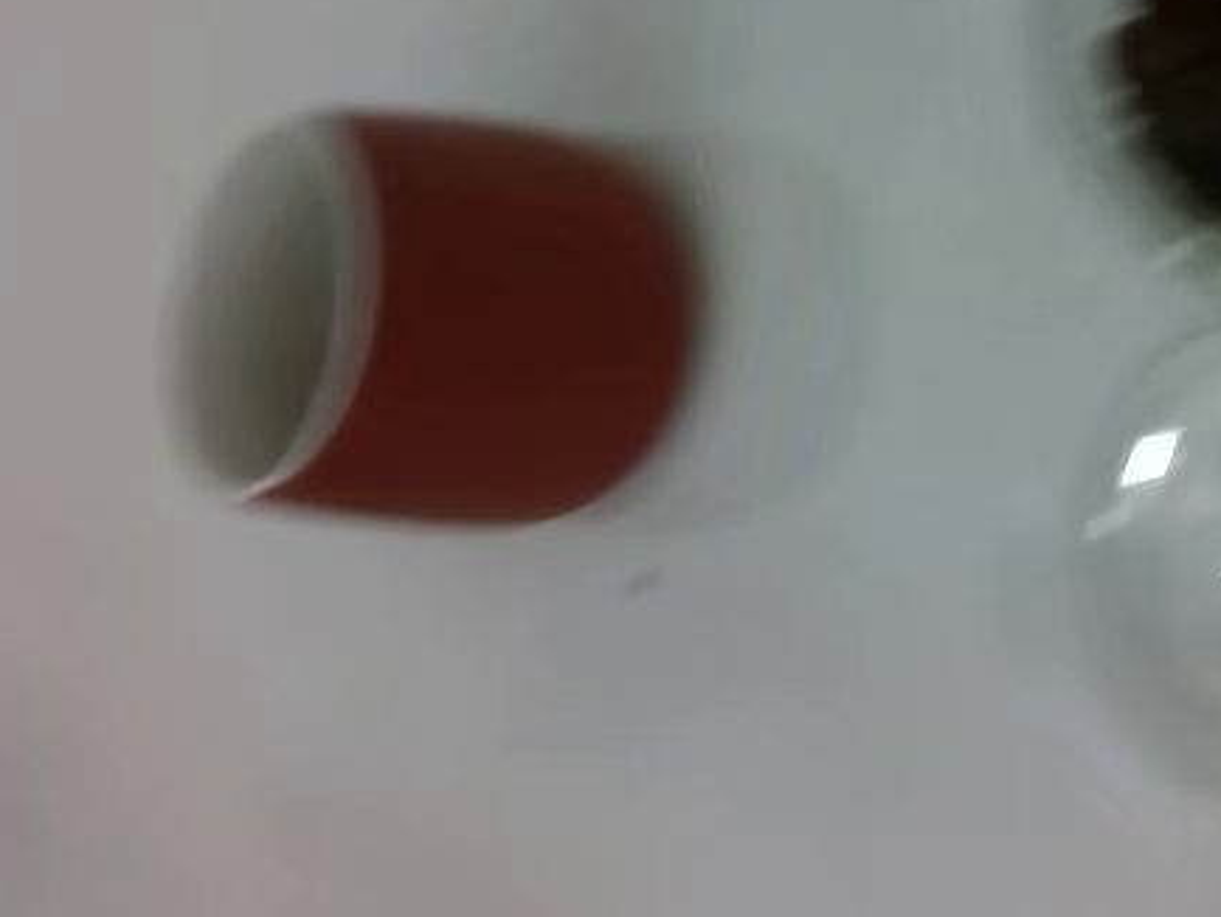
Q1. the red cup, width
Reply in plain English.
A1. The estimated width of the red cup is 11.0 centimeters.

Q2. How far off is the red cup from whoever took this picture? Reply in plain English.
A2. From the viewpoint of this photo, the red cup is 33.5 centimeters away.

